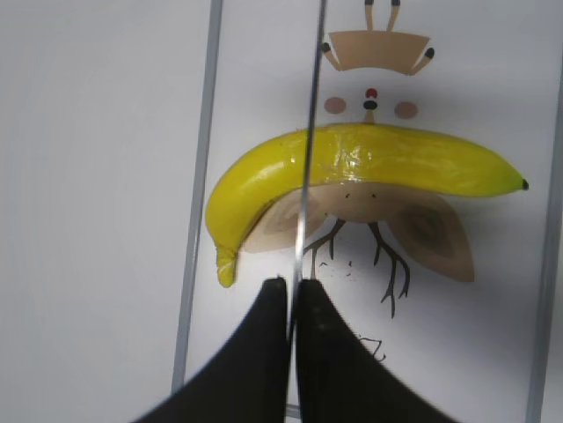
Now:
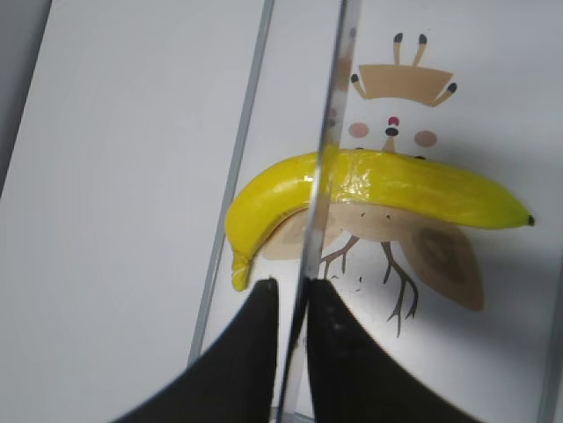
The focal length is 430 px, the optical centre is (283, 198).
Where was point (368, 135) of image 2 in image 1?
[345, 110]
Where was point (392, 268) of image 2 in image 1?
[382, 248]
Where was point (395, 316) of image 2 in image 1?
[388, 297]
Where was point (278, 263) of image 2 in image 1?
[262, 256]
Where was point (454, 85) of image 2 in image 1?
[431, 50]
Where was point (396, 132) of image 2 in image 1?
[375, 105]
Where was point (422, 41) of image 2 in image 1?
[395, 3]
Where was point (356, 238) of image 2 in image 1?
[342, 221]
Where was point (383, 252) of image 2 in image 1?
[372, 233]
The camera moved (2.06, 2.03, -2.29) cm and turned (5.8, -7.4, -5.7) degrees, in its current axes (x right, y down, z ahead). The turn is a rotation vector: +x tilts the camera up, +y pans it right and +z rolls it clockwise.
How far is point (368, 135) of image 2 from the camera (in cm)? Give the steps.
Same point in image 1: (345, 110)
Lens distortion: small
Corrected for the turn = (345, 110) rotated by (-5.8, 7.4, 5.7) degrees = (408, 162)
Shift in x = 408 − 368 = 40 px
Pixels from centre = 408 − 283 = 125 px
Depth = (focal length × move right − pixels from centre × move ahead) / shift = (430 × 2.06 − 125 × (-2.29)) / 40 = (885.8 − (-286.25)) / 40 = 1172.05 / 40 = 29.3 cm
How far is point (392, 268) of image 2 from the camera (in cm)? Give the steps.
Same point in image 1: (382, 248)
Lens distortion: small
Corrected for the turn = (382, 248) rotated by (-5.8, 7.4, 5.7) degrees = (437, 309)
Shift in x = 437 − 392 = 45 px
Pixels from centre = 437 − 283 = 154 px
Depth = (focal length × move right − pixels from centre × move ahead) / shift = (430 × 2.06 − 154 × (-2.29)) / 45 = (885.8 − (-352.66)) / 45 = 1238.46 / 45 = 27.5 cm
